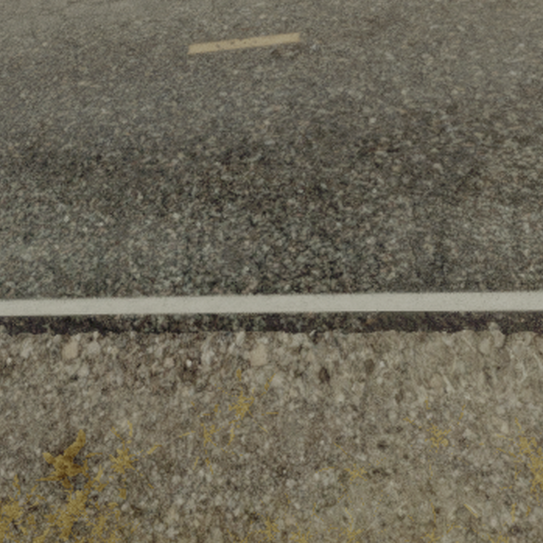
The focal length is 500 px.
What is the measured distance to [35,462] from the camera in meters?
4.81

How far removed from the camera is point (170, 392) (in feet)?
16.0

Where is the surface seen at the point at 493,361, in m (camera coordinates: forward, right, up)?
(4.48, 1.93, -0.75)

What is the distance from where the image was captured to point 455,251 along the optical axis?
4772 millimetres

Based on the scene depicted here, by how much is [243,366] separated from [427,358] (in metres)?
1.68

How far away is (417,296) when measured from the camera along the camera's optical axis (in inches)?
184

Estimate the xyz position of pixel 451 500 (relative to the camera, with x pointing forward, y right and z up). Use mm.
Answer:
(4142, 1408, -1758)

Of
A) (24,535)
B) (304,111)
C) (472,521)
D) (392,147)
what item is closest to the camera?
(472,521)

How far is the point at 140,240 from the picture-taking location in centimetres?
540

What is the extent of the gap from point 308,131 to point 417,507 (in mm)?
3805

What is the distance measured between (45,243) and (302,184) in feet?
9.78

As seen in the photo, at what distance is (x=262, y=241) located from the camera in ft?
16.9

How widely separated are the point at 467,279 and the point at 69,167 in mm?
4696

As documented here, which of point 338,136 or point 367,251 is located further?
point 338,136

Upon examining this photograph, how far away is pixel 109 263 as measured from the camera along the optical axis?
211 inches

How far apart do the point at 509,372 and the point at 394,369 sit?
957 millimetres

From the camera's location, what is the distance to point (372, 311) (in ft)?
15.5

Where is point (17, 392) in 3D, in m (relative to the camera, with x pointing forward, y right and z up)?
(5.13, -2.56, -1.19)

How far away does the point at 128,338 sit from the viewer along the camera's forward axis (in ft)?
16.8

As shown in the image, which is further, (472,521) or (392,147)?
(392,147)

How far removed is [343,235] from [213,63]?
308cm

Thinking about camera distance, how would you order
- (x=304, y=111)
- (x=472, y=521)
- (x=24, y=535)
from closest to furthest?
(x=472, y=521) < (x=24, y=535) < (x=304, y=111)

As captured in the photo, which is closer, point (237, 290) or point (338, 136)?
point (237, 290)
